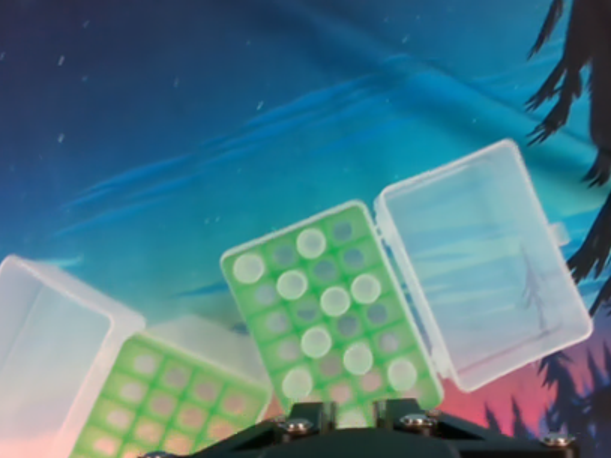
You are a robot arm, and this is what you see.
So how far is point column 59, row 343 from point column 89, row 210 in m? 0.099 m.
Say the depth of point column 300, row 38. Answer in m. 0.509 m.
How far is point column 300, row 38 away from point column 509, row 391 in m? 0.307 m.
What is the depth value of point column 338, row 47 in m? 0.507 m.
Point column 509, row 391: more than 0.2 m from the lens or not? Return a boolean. True
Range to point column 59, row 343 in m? 0.516 m.
